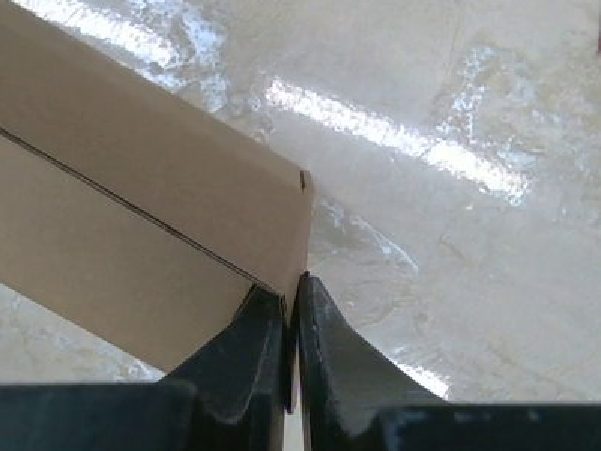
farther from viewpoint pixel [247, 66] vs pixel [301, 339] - Pixel [247, 66]
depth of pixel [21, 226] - 0.17 m
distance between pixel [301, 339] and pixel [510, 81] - 0.29 m
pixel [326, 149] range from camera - 0.34 m
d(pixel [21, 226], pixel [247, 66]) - 0.20 m
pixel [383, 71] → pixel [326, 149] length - 0.06 m
